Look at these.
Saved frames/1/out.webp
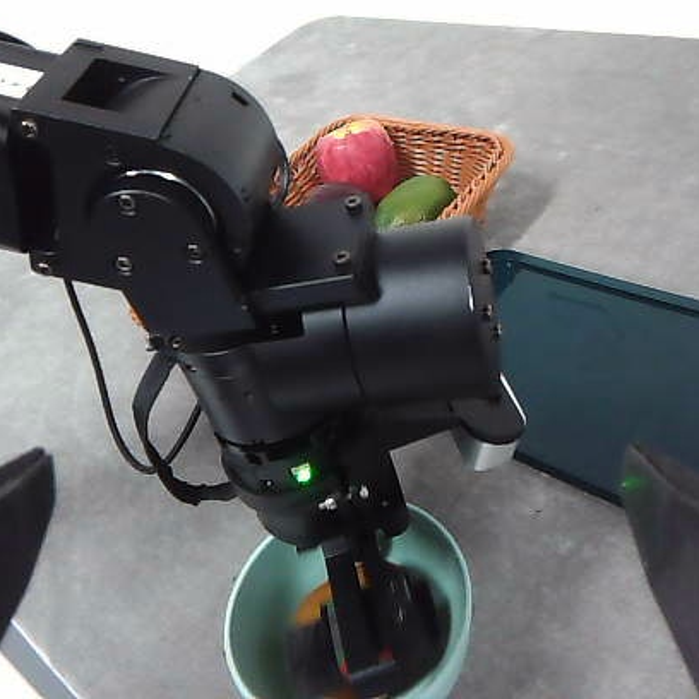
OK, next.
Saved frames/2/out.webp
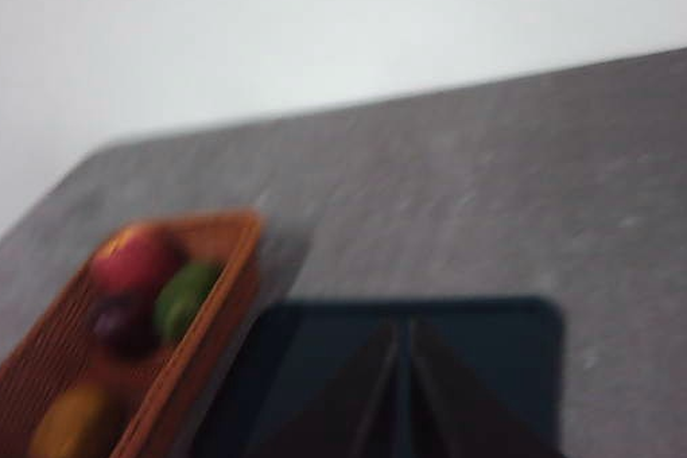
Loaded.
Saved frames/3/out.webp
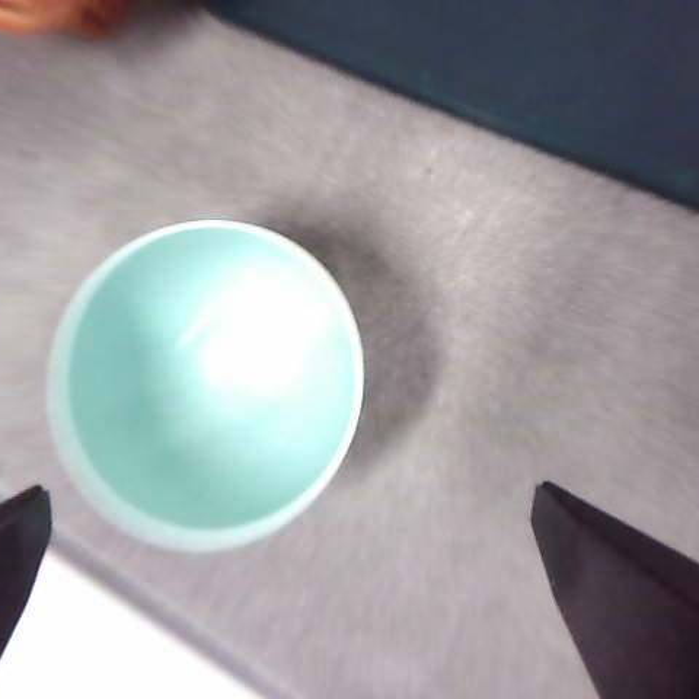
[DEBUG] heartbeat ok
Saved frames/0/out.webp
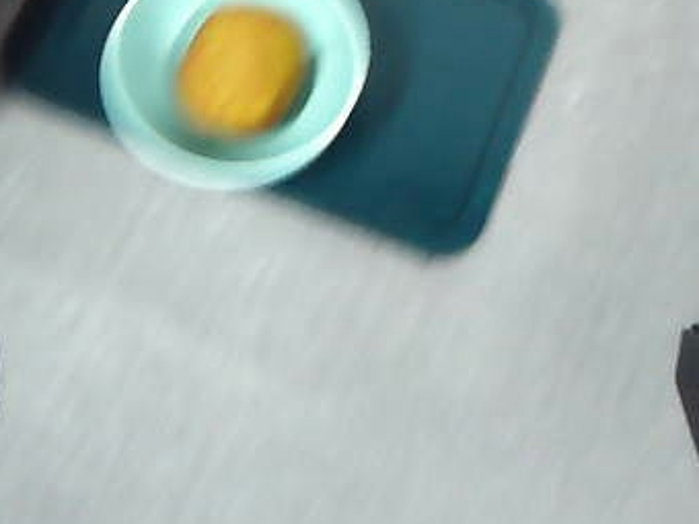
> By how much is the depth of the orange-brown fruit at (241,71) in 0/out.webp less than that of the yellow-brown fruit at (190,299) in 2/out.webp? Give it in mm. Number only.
78
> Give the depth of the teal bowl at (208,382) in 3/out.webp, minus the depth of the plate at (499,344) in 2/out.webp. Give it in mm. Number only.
-152
